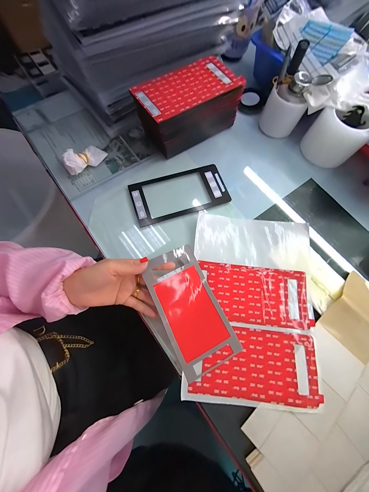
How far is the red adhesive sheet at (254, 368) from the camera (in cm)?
29.2
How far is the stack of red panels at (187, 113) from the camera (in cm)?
39.1
